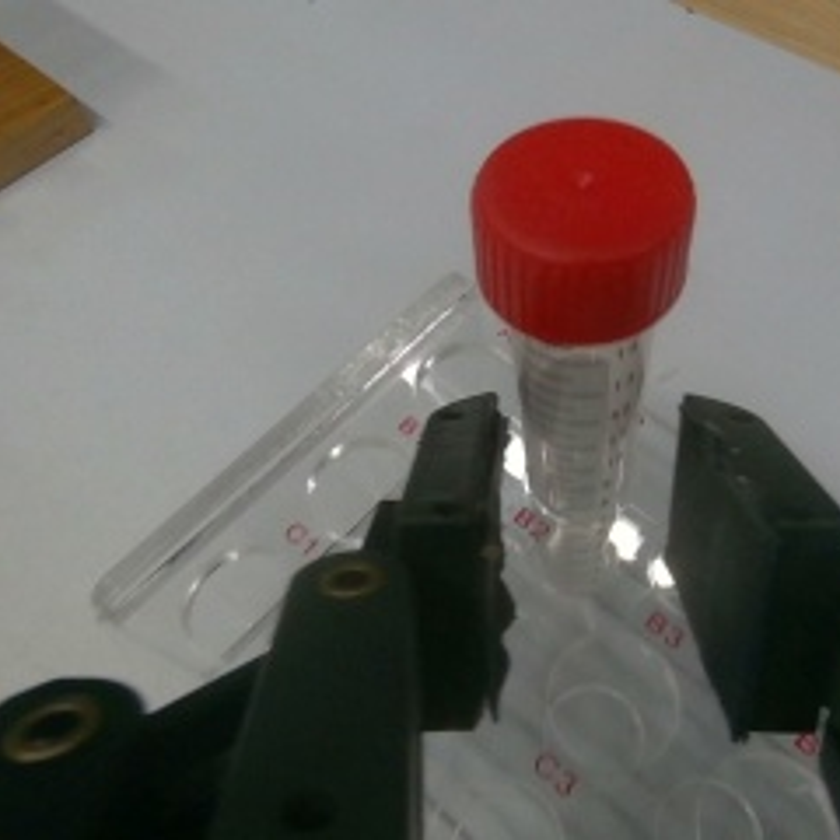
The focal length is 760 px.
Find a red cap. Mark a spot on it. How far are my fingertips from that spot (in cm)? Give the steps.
Where the fingertips would meet: pixel (573, 463), depth ≈ 11.2 cm
Red cap: pixel (582, 190), depth ≈ 6.8 cm
Ahead = object depth − fingertip depth = 6.8 − 11.2 = -4.4 cm
Right of the fingertips ≈ -0.3 cm
Down from the fingertips ≈ -2.7 cm
Straight-line distance = √(ahead² + right² + down²) = √((-4.4)² + (-0.3)² + (-2.7)²) = 5.2 cm
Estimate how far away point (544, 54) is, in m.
0.28
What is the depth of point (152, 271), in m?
0.23
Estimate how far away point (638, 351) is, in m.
0.07
